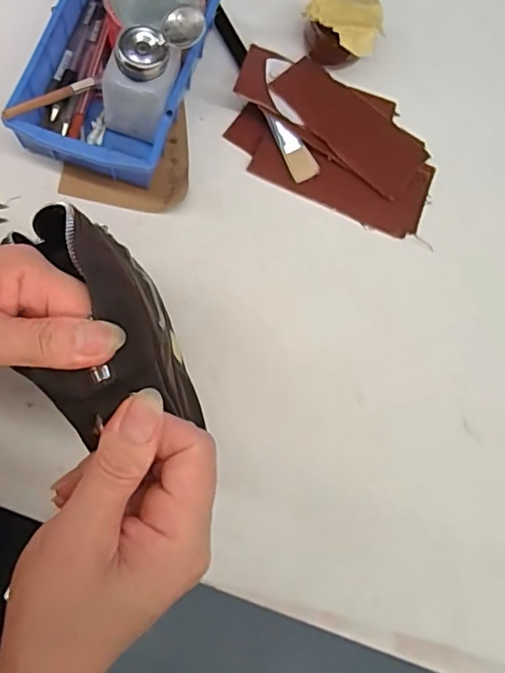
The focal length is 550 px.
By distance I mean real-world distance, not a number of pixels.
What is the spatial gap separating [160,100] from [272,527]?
342 mm

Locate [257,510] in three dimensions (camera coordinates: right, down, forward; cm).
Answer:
(-0.2, 12.7, 45.7)

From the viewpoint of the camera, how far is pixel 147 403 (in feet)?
0.74

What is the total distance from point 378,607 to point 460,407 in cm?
16.4

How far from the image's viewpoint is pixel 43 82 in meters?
0.43

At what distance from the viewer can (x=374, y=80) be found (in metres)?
0.52

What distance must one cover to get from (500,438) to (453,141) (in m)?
0.26

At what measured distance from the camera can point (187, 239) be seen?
0.48 meters

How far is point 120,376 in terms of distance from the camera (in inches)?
9.41

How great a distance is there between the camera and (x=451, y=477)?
0.50 metres

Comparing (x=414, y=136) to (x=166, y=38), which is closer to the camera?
(x=166, y=38)

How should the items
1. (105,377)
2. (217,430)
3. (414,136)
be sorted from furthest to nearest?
1. (414,136)
2. (217,430)
3. (105,377)

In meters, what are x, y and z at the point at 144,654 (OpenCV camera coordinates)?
(-0.360, 0.967, 1.881)

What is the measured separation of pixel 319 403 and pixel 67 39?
386 mm

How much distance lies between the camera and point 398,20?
539mm

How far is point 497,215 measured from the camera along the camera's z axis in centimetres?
50.7

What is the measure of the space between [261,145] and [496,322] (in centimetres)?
24.6

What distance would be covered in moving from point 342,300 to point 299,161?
12.7cm

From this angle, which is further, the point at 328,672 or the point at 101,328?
the point at 328,672

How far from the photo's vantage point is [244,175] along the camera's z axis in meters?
0.49

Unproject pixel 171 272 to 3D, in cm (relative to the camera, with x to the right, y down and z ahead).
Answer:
(-7.3, -5.9, 47.7)

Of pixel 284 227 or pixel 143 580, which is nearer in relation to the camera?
pixel 143 580

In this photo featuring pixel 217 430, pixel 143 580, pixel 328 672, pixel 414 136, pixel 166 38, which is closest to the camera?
pixel 143 580
